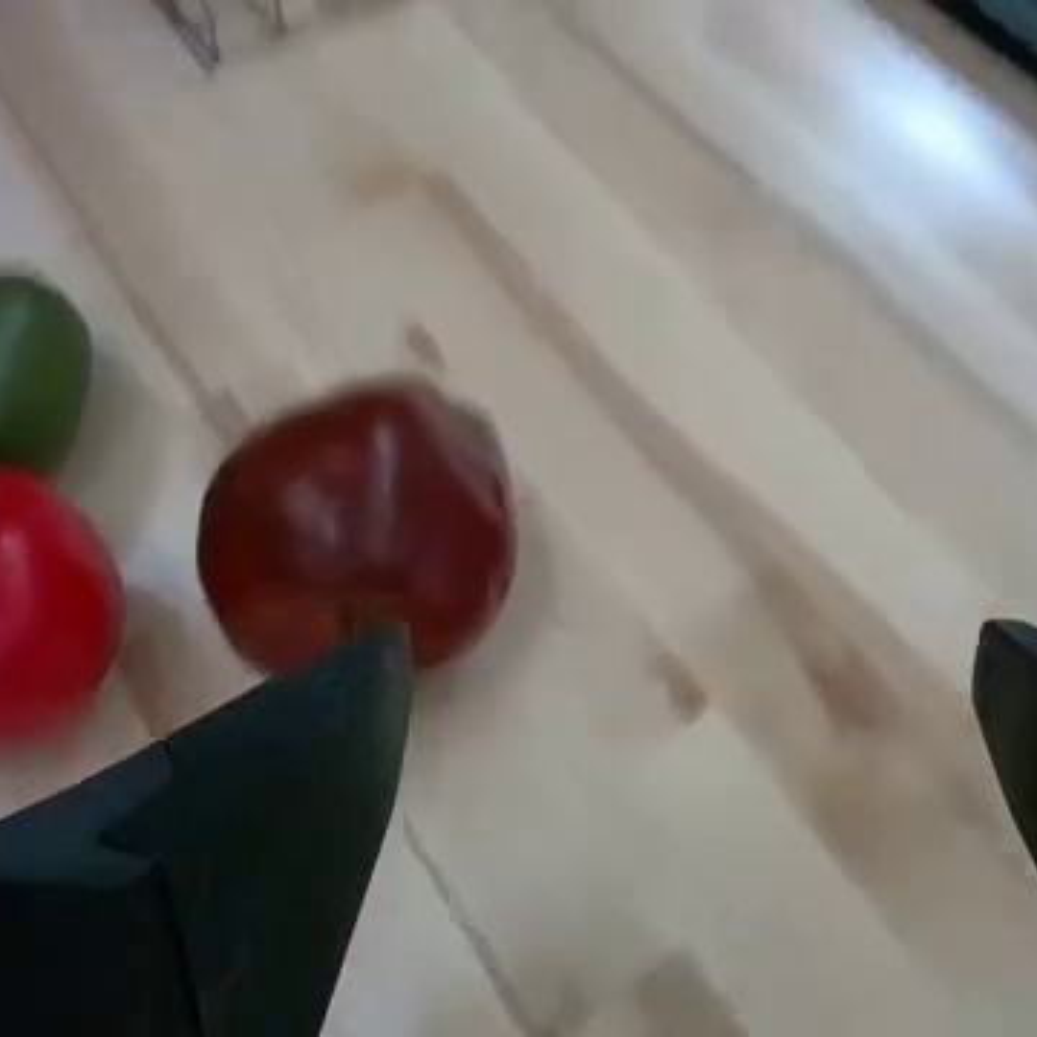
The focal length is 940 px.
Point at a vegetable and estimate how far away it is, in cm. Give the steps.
Location: (355, 519)
Edge pixels: (201, 530), (515, 518)
Apparent size = sqrt((515 - 201)^2 + (530 - 518)^2) = 314 px
Real size: about 7.3 cm
Distance from the camera = focal length * real size / apparent size = 940 * 7.3 / 314 = 21.9 cm
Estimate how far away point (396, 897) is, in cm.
23.5
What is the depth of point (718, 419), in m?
0.306
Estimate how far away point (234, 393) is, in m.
0.305
